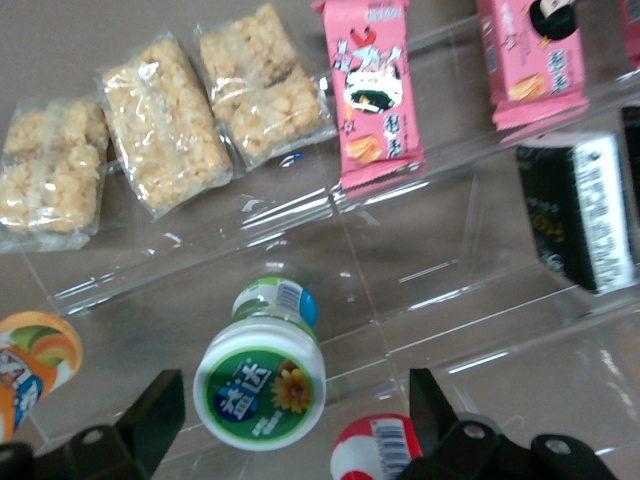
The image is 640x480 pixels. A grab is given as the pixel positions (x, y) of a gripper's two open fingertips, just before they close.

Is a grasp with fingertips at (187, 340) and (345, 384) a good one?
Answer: Yes

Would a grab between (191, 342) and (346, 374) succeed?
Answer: Yes

